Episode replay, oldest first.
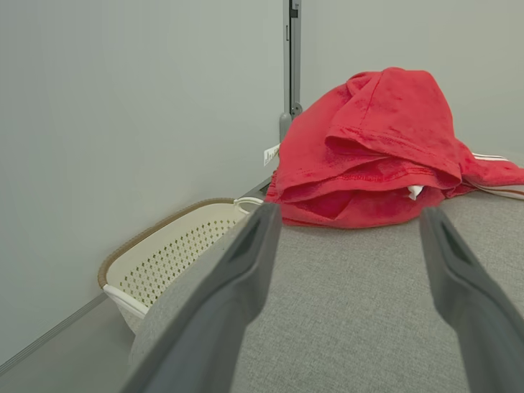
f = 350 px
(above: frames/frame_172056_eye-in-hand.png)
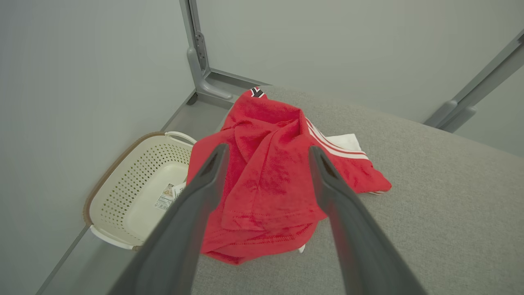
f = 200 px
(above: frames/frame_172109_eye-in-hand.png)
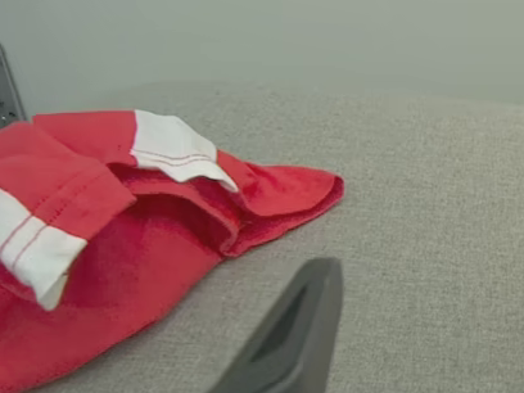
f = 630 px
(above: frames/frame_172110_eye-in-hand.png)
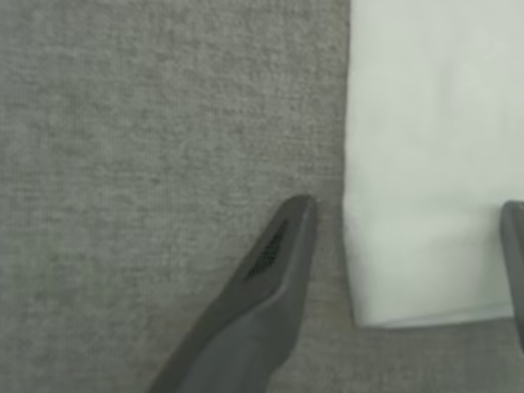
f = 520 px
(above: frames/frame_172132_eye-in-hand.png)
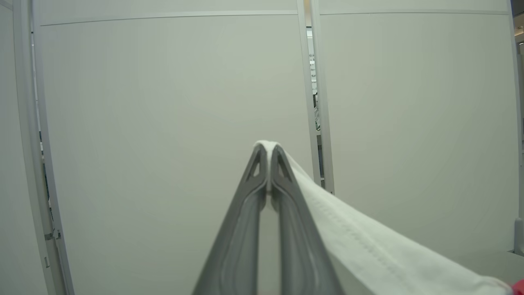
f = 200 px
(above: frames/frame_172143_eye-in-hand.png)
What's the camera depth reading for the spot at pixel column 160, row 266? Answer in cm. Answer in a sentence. Its depth is about 74.9 centimeters.
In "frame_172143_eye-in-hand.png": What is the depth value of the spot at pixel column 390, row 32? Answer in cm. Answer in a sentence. I'd estimate 84.5 centimeters.
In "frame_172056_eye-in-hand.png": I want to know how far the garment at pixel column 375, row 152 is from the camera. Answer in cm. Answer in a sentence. The depth is 29.4 centimeters.
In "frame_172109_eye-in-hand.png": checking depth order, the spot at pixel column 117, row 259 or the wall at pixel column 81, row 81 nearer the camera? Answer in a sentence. The closer one is the wall at pixel column 81, row 81.
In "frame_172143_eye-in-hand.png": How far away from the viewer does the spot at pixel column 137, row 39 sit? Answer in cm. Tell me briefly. About 72.8 centimeters.
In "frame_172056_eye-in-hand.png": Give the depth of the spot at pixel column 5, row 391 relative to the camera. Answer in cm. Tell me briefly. Approximately 57.7 centimeters.
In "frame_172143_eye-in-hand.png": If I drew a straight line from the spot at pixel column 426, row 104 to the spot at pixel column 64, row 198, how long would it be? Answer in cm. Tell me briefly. Roughly 152.3 centimeters in a straight line.
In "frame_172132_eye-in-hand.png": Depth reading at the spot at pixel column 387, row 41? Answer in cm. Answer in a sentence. I'd say 9.8 centimeters.
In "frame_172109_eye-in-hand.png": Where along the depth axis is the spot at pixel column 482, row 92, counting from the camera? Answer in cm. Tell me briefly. Approximately 61.7 centimeters.
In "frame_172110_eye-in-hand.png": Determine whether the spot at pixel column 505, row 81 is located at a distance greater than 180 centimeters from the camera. Nope
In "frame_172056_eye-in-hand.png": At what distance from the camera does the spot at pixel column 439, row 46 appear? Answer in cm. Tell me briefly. About 76.4 centimeters.
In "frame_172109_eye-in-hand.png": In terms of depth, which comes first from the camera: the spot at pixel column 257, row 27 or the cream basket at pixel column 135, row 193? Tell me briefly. The cream basket at pixel column 135, row 193, it seems.
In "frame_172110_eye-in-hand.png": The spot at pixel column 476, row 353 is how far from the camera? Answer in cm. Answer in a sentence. It's 22.0 centimeters away.
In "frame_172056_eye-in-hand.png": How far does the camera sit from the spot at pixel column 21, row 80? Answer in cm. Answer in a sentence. It's 48.8 centimeters away.
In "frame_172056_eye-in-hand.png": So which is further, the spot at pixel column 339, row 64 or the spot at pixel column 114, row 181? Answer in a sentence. That's the spot at pixel column 339, row 64.
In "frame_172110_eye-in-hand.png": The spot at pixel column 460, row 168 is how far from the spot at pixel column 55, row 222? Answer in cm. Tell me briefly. Straight line: 20.7 centimeters.
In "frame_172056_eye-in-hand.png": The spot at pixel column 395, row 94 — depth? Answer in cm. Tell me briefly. Maybe 29.9 centimeters.
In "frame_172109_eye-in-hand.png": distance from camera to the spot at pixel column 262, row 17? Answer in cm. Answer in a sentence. The spot at pixel column 262, row 17 sits about 66.1 centimeters away.
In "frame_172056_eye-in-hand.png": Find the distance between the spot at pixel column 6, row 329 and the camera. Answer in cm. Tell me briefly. Around 56.4 centimeters.
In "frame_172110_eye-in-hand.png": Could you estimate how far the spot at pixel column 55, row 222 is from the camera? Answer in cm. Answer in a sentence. That's 21.2 centimeters.
